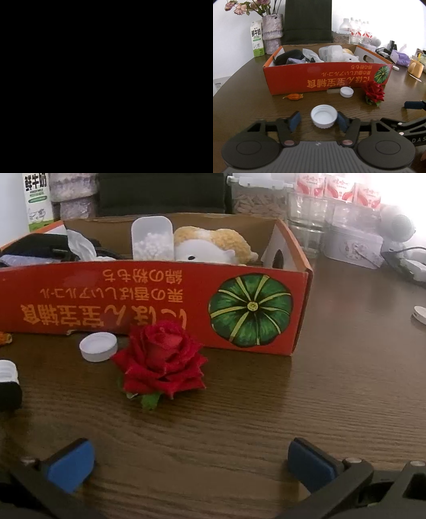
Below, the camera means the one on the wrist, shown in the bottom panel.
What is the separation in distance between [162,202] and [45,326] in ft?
1.252

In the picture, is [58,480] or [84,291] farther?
[84,291]

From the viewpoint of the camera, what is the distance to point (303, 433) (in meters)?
0.170

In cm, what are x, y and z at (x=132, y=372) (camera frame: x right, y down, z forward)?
(-4.7, 1.5, 17.0)

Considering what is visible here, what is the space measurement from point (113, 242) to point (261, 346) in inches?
12.15

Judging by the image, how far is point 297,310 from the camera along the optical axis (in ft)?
0.683

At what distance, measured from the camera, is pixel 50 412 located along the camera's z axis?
0.564 ft

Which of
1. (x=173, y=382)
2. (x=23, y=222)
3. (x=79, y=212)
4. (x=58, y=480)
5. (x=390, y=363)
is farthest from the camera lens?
(x=23, y=222)

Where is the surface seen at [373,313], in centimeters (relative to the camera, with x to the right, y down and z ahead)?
(19.0, -4.1, 31.7)

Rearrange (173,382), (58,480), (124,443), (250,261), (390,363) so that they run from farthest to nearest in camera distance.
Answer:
1. (250,261)
2. (390,363)
3. (173,382)
4. (124,443)
5. (58,480)

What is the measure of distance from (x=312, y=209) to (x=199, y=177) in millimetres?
216

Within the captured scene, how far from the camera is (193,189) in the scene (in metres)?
0.494

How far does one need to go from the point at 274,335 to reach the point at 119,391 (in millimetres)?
119

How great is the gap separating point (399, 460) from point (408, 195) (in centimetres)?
62.7

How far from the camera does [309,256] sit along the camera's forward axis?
482 mm

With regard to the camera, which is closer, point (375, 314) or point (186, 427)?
point (186, 427)

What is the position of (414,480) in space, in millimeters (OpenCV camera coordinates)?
(63, 39, 70)

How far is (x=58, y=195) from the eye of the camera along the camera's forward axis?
520 mm

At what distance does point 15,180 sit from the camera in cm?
61.9

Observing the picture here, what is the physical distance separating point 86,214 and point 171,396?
0.569m

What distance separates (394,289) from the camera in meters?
0.402

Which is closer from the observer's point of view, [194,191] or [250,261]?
[250,261]

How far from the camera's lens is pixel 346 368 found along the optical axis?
0.741ft
